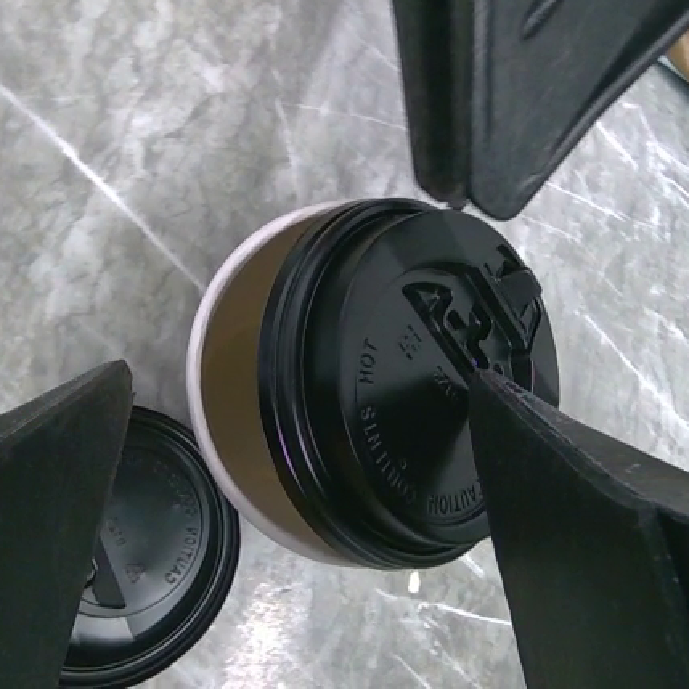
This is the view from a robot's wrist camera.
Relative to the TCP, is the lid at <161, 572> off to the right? Nope
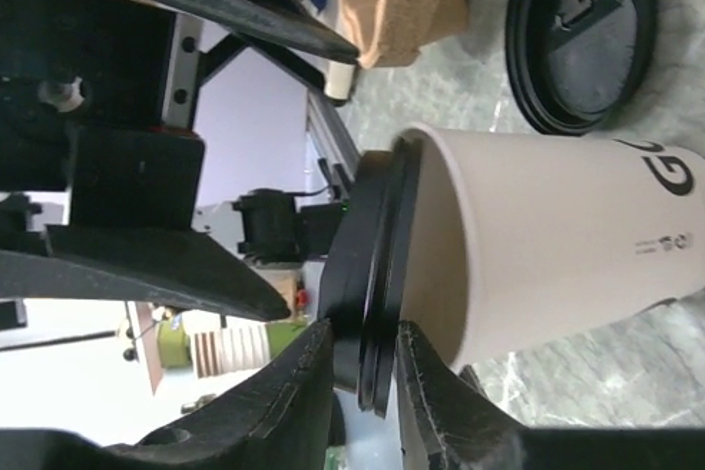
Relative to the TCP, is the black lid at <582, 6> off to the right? Yep
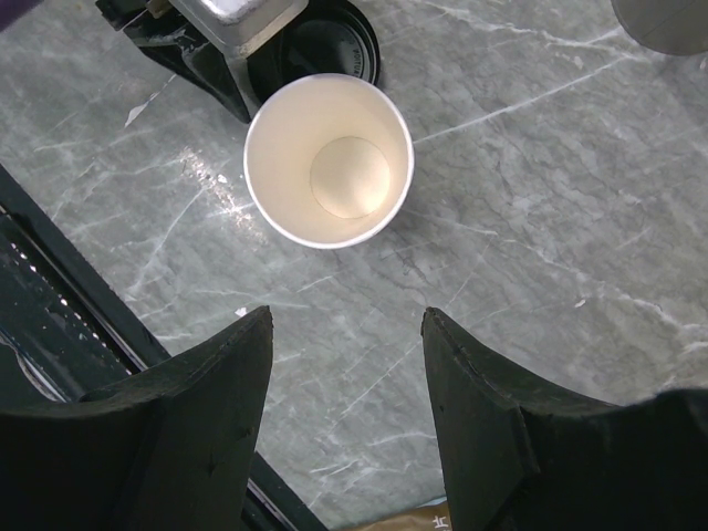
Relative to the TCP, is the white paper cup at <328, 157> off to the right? Nope
